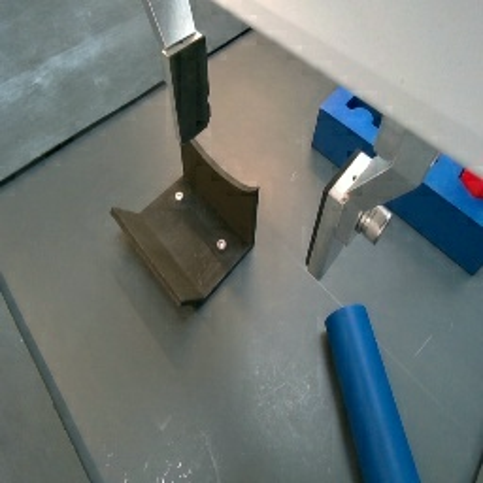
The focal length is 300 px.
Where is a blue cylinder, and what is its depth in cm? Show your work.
Location: (383, 448)
Edge pixels: (345, 405), (390, 391)
Span in the image = √((390 − 345)² + (405 − 391)²) = 47 px
Real span ≈ 3.6 cm
Depth = focal length × real span ÷ span in the image = 300 × 3.6 ÷ 47 = 23.0 cm
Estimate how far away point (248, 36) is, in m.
0.55
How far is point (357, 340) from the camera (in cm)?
25.3
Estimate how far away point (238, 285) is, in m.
0.32
